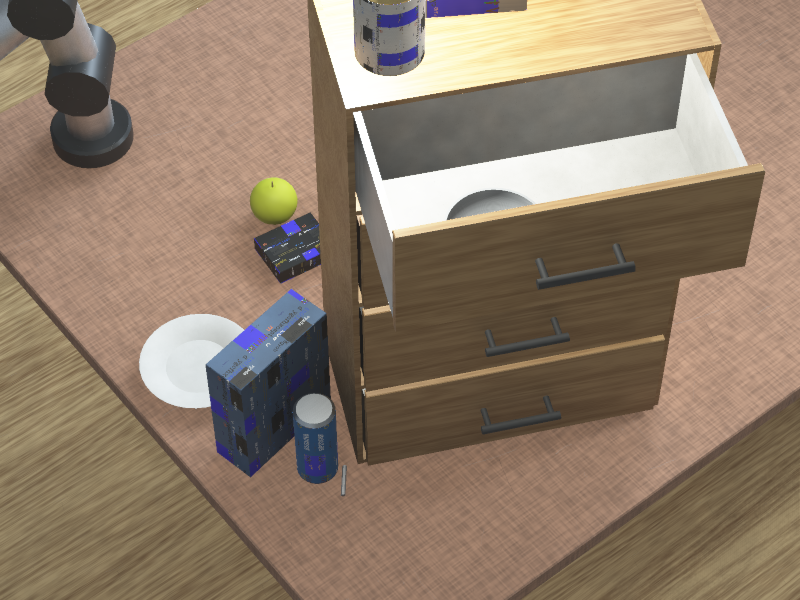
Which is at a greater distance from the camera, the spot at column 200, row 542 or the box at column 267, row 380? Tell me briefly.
The spot at column 200, row 542.
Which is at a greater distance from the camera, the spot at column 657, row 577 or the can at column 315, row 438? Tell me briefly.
The spot at column 657, row 577.
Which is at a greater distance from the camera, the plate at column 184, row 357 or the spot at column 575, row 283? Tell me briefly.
The plate at column 184, row 357.
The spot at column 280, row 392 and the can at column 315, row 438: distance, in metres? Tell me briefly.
Roughly 0.08 meters in a straight line.
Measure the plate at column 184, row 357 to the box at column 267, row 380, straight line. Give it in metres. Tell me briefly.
Best guess: 0.26 meters.
